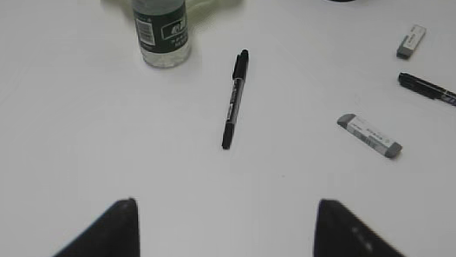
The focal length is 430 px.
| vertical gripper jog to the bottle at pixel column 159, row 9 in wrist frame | 0.021 m up |
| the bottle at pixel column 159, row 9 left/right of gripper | left |
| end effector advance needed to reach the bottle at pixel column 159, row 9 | 0.349 m |
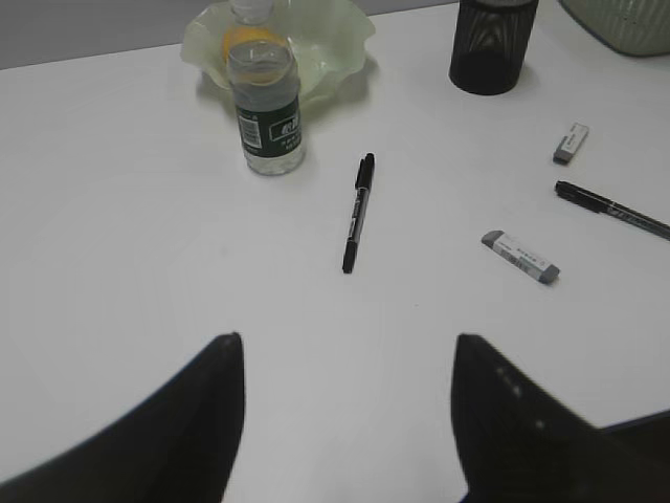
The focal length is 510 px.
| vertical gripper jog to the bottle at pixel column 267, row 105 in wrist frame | 0.020 m up |
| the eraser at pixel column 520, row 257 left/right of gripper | right |
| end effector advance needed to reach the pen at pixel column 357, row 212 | 0.333 m |
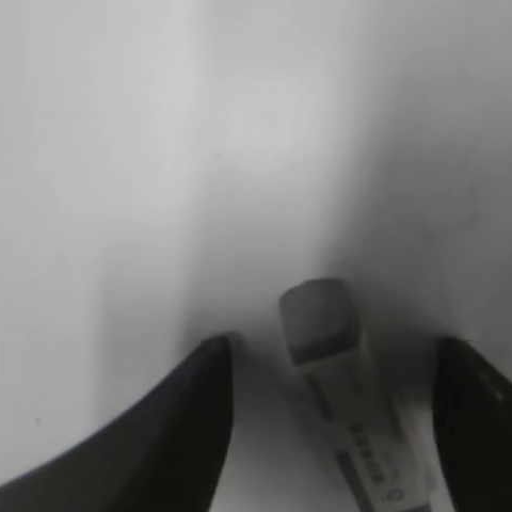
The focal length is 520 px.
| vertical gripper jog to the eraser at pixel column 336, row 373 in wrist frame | 0.005 m up |
